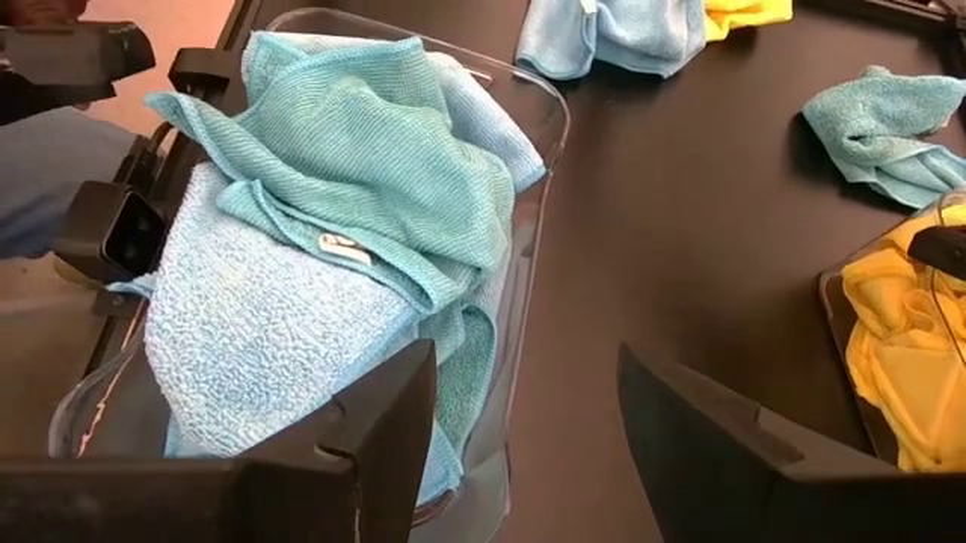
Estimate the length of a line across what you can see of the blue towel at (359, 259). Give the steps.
Physical span ≈ 16.3 cm
Edge pixels: (175, 223), (500, 287)
Span in the image = √((500 − 175)² + (287 − 223)²) = 331 px
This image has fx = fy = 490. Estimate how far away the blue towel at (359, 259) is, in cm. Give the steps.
Depth = focal length × physical span / span in the image = 490 × 16.3 / 331 = 24.1 cm
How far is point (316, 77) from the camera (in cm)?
23.2
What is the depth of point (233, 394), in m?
0.177
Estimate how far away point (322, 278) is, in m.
0.202
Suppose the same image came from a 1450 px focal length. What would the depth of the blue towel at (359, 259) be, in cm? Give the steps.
Depth = focal length × physical span / span in the image = 1450 × 16.3 / 331 = 71.4 cm
